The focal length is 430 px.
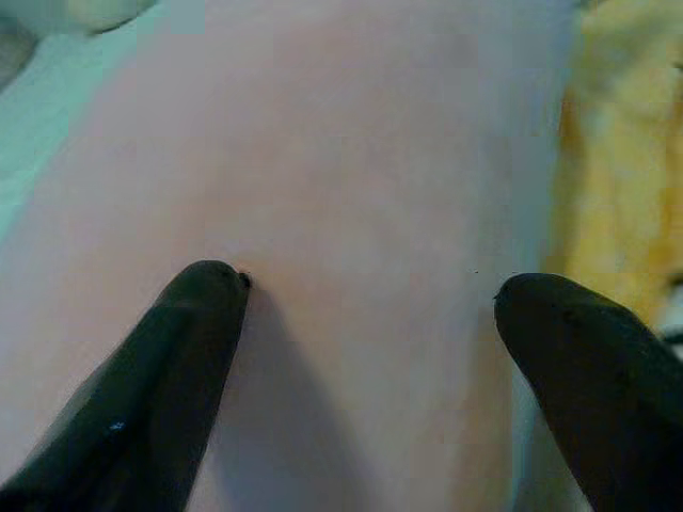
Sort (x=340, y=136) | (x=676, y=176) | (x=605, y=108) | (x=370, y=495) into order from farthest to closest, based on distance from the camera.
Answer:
(x=605, y=108)
(x=676, y=176)
(x=340, y=136)
(x=370, y=495)

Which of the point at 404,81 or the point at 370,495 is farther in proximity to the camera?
the point at 404,81

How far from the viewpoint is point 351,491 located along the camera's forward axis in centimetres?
9.3

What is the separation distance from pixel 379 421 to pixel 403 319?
2.4 centimetres

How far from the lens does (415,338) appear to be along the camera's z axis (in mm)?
103

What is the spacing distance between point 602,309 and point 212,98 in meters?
0.12

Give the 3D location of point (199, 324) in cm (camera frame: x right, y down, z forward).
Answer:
(-2.4, 1.2, 7.3)

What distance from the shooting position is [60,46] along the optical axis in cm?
109.7

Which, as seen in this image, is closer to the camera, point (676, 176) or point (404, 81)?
point (404, 81)

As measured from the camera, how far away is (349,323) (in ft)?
0.34

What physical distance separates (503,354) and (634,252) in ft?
0.33

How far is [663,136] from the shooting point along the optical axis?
0.20 m

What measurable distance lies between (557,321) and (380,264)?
44 millimetres

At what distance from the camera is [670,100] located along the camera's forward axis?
8.20 inches

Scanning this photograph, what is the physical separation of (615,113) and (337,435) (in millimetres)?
218

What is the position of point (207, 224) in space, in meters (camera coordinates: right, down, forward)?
(-0.035, -0.008, 0.115)

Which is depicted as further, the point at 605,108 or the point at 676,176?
the point at 605,108

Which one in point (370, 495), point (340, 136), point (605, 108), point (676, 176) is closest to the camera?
point (370, 495)

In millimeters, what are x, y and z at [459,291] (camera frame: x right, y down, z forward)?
(31, 9, 110)

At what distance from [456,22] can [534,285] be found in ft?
0.34

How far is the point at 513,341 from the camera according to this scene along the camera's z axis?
0.10 meters

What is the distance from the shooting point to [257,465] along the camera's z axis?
93 mm

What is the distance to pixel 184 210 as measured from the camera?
0.12 metres
